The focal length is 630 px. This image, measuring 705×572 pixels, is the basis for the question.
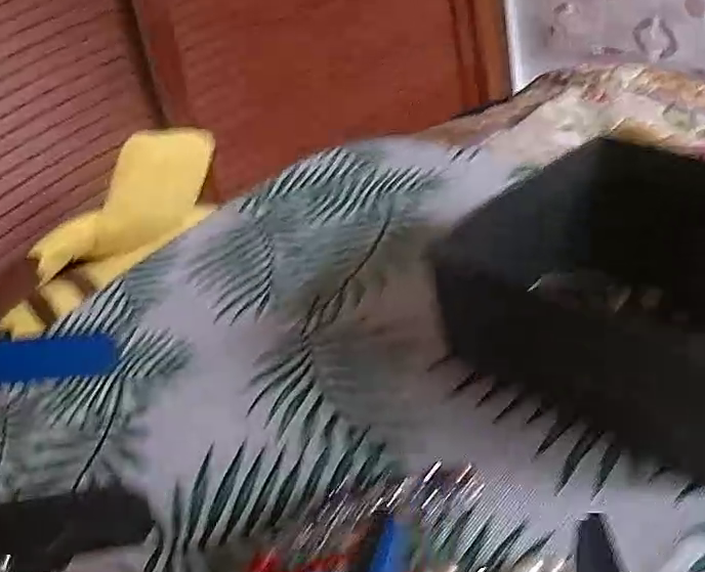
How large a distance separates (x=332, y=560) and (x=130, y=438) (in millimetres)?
139

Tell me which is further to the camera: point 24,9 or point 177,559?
point 24,9

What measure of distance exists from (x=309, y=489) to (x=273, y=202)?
266 mm

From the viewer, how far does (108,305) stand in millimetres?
390

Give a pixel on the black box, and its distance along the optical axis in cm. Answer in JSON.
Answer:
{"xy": [647, 292], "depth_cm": 26.2}

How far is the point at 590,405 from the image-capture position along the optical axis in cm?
20.1

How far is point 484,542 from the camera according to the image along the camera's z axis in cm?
18.5

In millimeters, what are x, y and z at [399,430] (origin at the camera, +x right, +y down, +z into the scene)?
(17, 55, 236)

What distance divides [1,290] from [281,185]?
329 millimetres

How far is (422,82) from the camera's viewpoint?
1.286 metres

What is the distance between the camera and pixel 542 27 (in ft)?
7.086

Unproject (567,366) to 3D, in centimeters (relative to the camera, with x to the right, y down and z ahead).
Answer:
(7.1, 2.7, 20.1)

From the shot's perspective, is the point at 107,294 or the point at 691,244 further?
the point at 107,294

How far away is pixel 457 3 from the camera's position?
4.211ft

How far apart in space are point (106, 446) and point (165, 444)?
0.036m

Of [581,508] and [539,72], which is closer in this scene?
[581,508]

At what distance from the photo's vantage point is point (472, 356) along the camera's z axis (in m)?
0.246

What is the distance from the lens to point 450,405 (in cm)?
24.0
